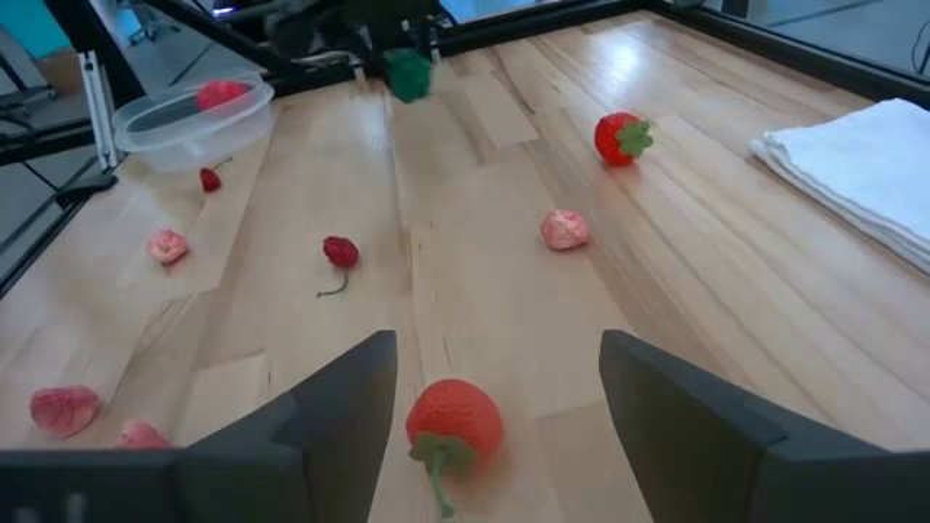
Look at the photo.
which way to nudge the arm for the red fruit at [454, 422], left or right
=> left
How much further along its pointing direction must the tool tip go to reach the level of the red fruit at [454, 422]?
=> roughly 5.8 cm
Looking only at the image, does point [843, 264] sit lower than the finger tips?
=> no
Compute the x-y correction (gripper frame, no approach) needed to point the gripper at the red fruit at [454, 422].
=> 1.3 cm left, 6.9 cm down
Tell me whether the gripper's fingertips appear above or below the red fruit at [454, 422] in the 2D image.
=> above
